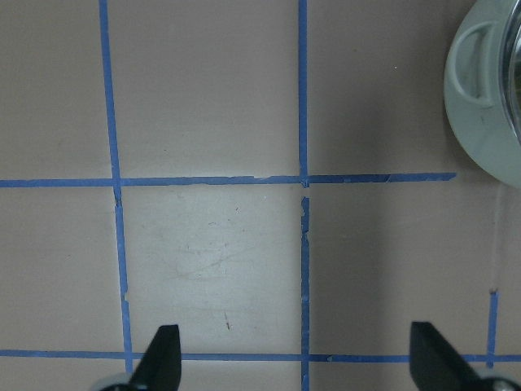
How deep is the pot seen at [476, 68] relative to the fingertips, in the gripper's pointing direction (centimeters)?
approximately 19.6 cm
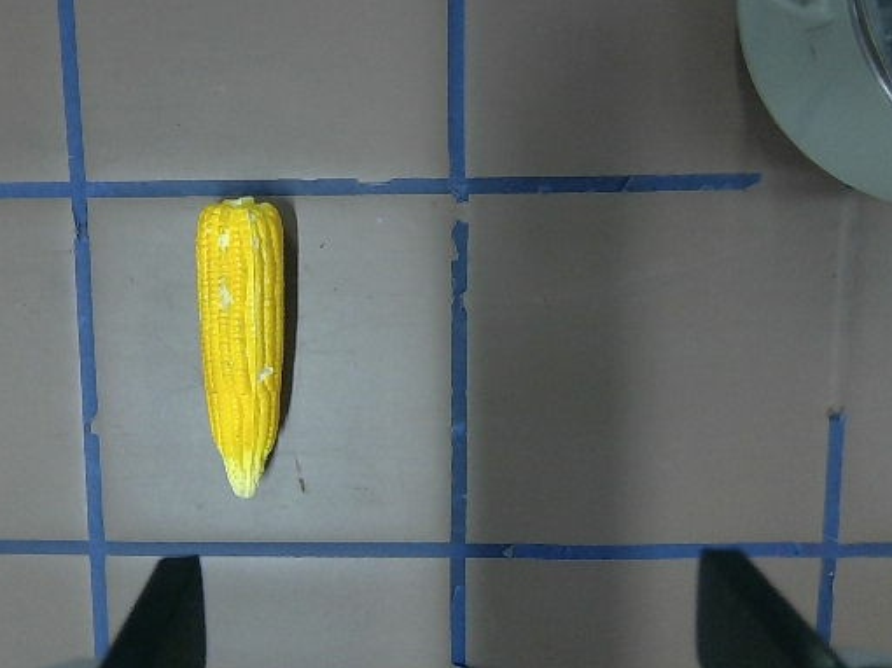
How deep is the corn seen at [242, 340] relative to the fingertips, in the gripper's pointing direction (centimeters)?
approximately 31.1 cm
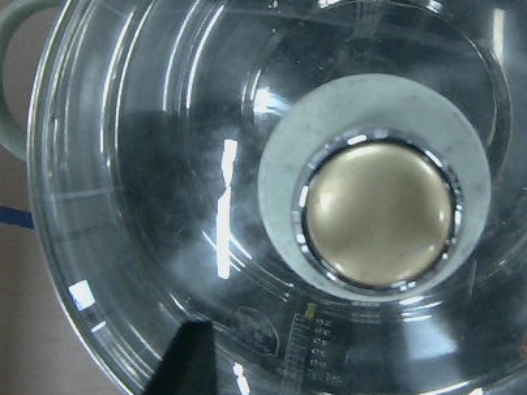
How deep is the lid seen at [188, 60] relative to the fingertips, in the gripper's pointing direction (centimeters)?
approximately 8.8 cm
